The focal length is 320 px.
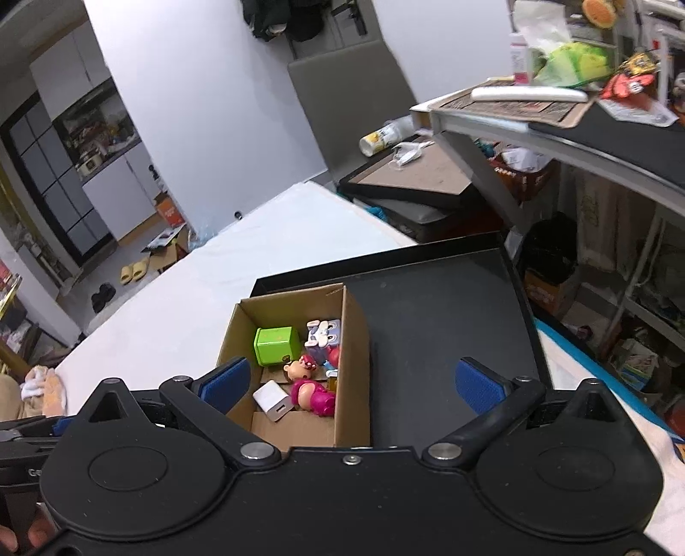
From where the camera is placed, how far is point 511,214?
594mm

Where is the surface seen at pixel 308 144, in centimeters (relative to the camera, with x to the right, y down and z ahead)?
(-24.7, -77.9, 166.7)

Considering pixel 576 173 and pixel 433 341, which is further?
pixel 576 173

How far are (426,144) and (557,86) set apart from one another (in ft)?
1.92

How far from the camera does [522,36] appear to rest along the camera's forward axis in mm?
307

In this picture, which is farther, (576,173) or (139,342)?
(139,342)

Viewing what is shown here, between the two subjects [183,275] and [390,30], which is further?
[390,30]

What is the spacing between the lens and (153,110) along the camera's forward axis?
1141 millimetres

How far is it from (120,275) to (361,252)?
2.17 meters

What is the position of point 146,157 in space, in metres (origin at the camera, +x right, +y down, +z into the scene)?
(-1.682, -1.028, 2.069)

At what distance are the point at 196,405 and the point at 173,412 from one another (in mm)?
10

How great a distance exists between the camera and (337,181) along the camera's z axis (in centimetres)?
88.4

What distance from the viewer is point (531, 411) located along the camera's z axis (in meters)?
0.07

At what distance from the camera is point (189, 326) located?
0.55m

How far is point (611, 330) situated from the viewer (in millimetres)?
571

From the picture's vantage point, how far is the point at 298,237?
64.4 cm

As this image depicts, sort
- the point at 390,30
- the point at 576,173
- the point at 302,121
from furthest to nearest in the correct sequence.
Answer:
1. the point at 302,121
2. the point at 390,30
3. the point at 576,173

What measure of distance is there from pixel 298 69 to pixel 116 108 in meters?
2.53

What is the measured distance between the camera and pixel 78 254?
2395mm

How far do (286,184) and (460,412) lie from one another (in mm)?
1646

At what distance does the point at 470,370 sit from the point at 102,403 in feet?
0.40

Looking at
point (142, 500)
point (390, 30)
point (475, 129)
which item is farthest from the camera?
point (390, 30)

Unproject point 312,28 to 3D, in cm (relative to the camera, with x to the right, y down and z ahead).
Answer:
(-16.7, -106.2, 101.5)
